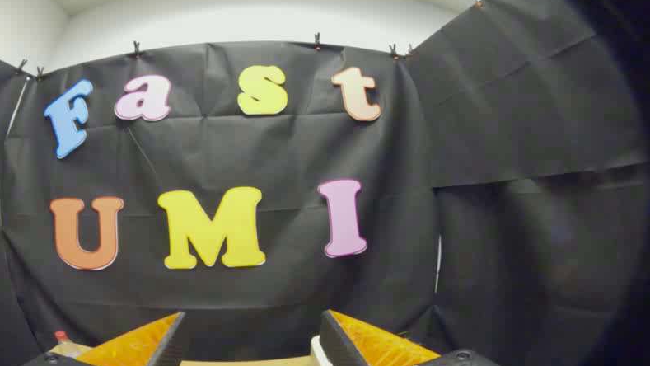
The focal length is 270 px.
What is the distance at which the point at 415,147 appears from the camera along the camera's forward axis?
102.2 cm

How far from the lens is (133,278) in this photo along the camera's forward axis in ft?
2.185

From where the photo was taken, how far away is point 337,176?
3.121 ft

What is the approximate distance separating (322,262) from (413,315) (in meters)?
0.481

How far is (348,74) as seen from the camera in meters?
1.053

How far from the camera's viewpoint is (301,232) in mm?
876

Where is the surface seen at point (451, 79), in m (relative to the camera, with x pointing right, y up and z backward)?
(0.535, 0.462, -0.886)

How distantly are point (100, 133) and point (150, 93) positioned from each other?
0.264 m

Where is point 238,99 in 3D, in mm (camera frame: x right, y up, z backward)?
(-304, 363, -906)

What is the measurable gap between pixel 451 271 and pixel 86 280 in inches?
54.04

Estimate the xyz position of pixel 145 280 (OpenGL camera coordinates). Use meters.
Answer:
(-0.582, -0.379, -0.679)

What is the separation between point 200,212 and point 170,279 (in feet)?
0.941

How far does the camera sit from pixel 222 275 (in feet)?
2.529

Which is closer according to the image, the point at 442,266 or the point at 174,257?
the point at 174,257

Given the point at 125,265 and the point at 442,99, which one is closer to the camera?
the point at 125,265

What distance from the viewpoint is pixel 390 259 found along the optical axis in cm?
93.3

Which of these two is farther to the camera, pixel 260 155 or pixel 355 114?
pixel 355 114

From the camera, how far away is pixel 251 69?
0.947 meters

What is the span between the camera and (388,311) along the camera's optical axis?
895 mm

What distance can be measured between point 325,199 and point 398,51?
98.0cm

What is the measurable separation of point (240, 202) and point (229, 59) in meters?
0.675
